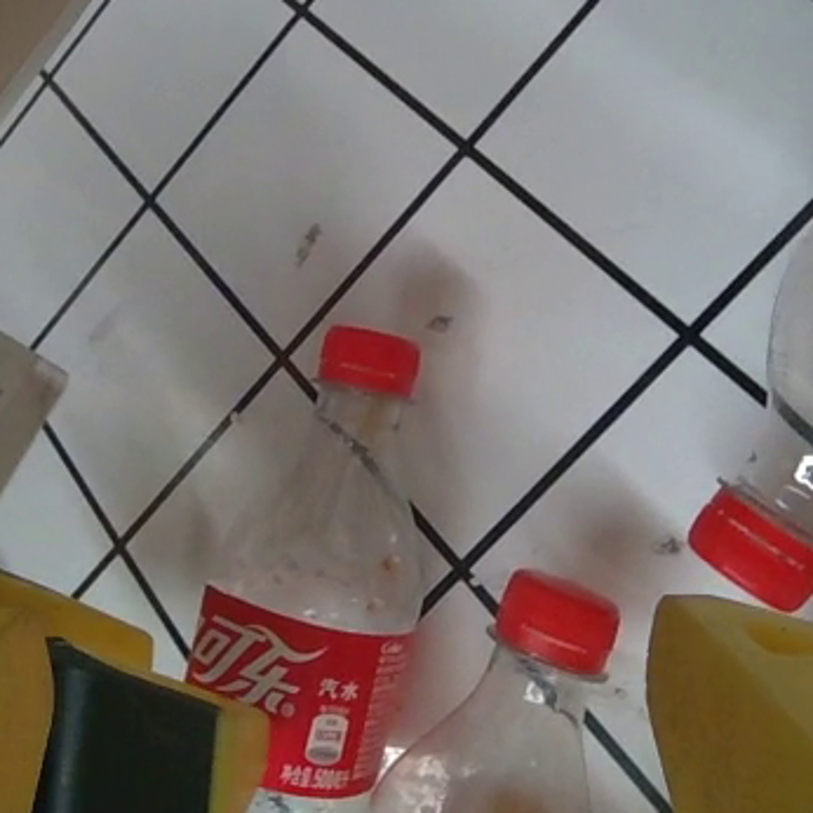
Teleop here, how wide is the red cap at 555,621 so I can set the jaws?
Best guess: 20 mm.

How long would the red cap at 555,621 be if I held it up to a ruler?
That's around 30 mm.

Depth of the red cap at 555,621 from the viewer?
It's about 235 mm away.

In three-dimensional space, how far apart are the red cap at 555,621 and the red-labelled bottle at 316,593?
69 mm or so.

